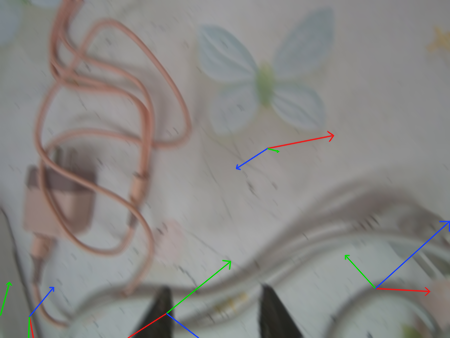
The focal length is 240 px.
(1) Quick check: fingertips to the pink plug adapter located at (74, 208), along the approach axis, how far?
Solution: Along where the gripper points, the separation between its tips and the pink plug adapter located at (74, 208) is 0.082 metres.
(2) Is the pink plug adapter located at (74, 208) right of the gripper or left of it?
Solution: To grasp the pink plug adapter located at (74, 208), the jaws have to slide left.
